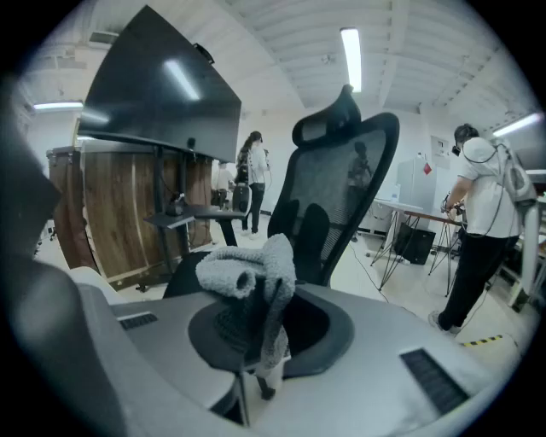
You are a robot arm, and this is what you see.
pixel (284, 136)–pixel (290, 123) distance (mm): 339
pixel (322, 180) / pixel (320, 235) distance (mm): 182
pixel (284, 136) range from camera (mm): 2538
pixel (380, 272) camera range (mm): 1179
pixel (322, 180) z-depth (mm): 398
